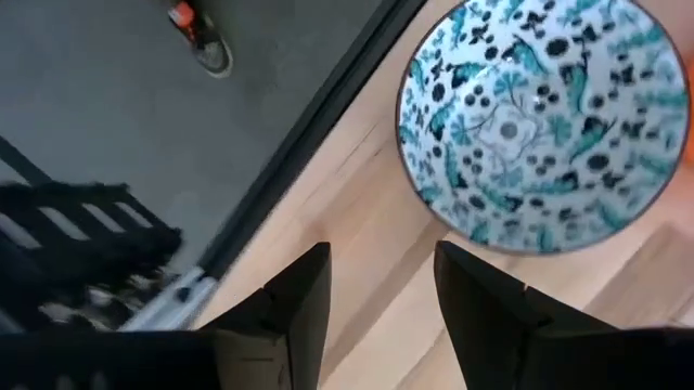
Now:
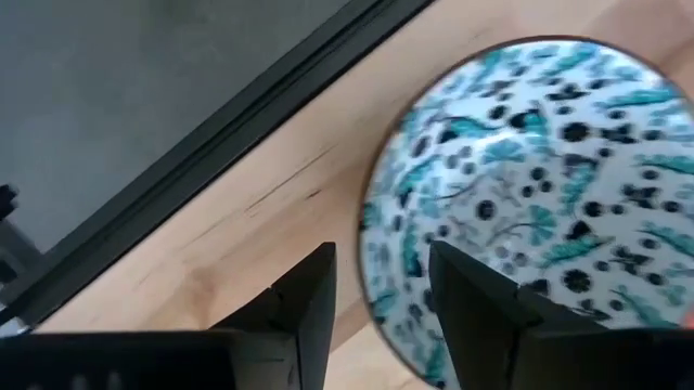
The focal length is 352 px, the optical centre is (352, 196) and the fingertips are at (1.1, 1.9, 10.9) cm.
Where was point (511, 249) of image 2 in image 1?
[539, 155]
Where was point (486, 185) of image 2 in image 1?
[503, 111]
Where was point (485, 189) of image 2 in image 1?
[503, 113]
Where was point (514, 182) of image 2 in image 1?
[526, 102]
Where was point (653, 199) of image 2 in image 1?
[632, 74]
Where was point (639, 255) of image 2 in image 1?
[638, 122]
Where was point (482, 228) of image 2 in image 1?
[509, 145]
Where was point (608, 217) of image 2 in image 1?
[609, 102]
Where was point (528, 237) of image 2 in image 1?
[552, 142]
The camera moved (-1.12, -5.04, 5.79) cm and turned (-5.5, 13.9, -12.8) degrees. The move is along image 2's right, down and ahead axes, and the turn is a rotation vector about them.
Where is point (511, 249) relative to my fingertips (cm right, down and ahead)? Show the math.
Same point in image 1: (539, 155)
Lens distortion: small
Corrected for the turn = (539, 155) rotated by (5.5, -13.9, 12.8) degrees = (450, 156)
Shift in y = 156 − 249 = -93 px
Pixels from centre = 156 − 196 = -40 px
Depth = (focal length × move down − pixels from centre × move ahead) / shift = (352 × (-5.04) − (-40) × 5.79) / (-93) = (-1774.08 − (-231.6)) / (-93) = -1542.48 / (-93) = 16.6 cm
Right of the camera = (x − centre x) × depth / focal length = (511 − 352) × 16.6 / 352 = 7.5 cm
Down from the camera = (y − centre y) × depth / focal length = (249 − 196) × 16.6 / 352 = 2.5 cm
Offset = (right, down, depth) − fingertips = (7.5, 2.5, 16.6) − (1.1, 1.9, 10.9) = (6.4, 0.6, 5.7) cm
Between the fingers? no
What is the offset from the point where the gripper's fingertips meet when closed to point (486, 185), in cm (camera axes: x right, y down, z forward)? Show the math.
Same point in image 1: (503, 111)
Lens distortion: small
Corrected for the turn = (503, 111) rotated by (5.5, -13.9, 12.8) degrees = (430, 107)
Shift in y = 107 − 185 = -78 px
Pixels from centre = 107 − 196 = -89 px
Depth = (focal length × move down − pixels from centre × move ahead) / shift = (352 × (-5.04) − (-89) × 5.79) / (-78) = (-1774.08 − (-515.31)) / (-78) = -1258.77 / (-78) = 16.1 cm
Right of the camera = (x − centre x) × depth / focal length = (486 − 352) × 16.1 / 352 = 6.1 cm
Down from the camera = (y − centre y) × depth / focal length = (185 − 196) × 16.1 / 352 = -0.5 cm
Offset = (right, down, depth) − fingertips = (6.1, -0.5, 16.1) − (1.1, 1.9, 10.9) = (5.0, -2.4, 5.2) cm
Between the fingers? no
